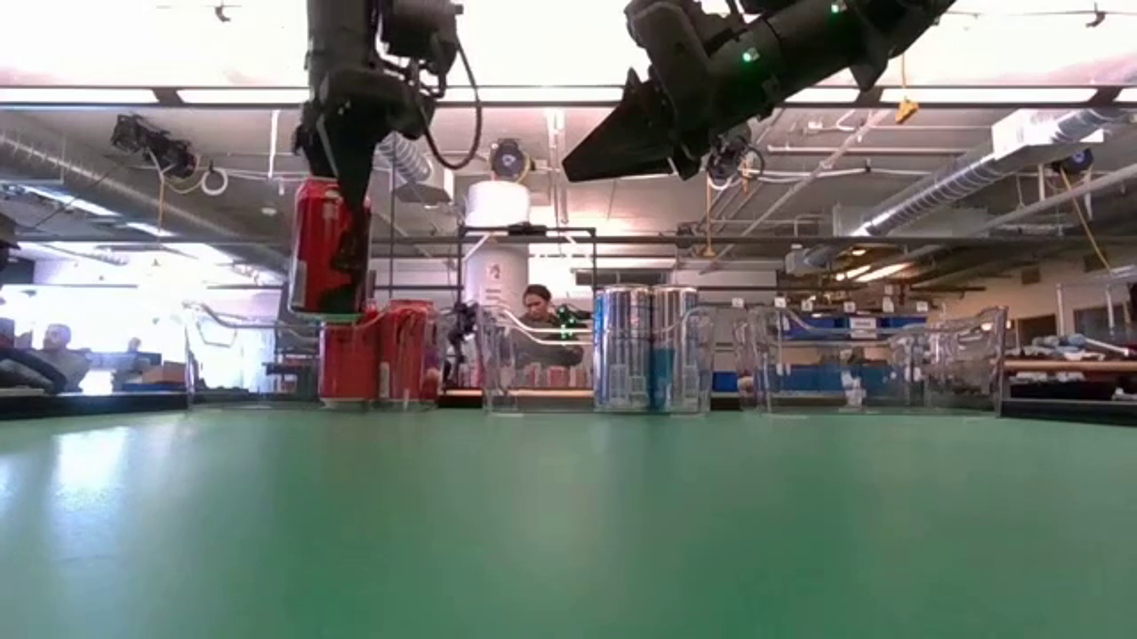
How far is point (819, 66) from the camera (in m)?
0.37
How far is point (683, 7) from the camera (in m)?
0.36
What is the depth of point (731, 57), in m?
0.37
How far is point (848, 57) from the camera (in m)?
0.37
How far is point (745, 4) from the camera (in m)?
0.40
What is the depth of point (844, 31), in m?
0.36
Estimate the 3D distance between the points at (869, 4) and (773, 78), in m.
0.09
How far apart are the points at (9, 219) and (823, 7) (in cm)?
58.2
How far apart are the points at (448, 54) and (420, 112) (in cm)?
6.9
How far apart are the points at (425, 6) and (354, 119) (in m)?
0.15
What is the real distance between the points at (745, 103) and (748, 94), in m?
0.006
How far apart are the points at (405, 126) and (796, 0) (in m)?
0.36
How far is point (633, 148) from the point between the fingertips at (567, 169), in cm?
5.5
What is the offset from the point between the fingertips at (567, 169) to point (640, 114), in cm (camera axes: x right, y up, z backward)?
4.9, 2.9, 3.0
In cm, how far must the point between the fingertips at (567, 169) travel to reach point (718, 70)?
11.9
